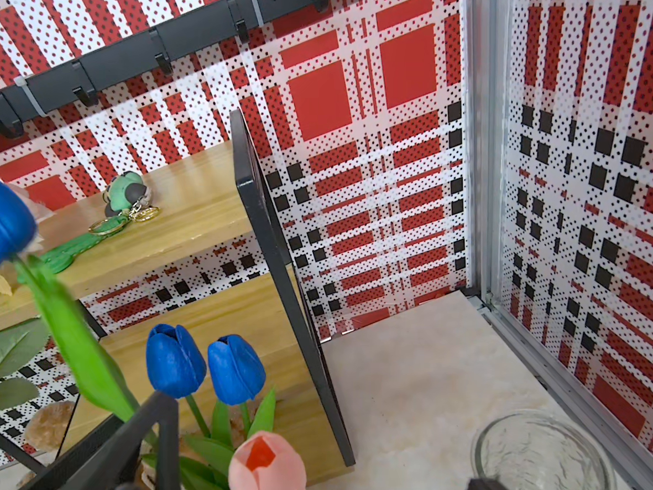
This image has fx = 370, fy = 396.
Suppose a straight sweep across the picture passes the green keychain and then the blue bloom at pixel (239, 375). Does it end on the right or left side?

right

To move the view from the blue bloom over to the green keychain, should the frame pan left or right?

left

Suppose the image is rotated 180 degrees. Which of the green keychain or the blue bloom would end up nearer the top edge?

the blue bloom

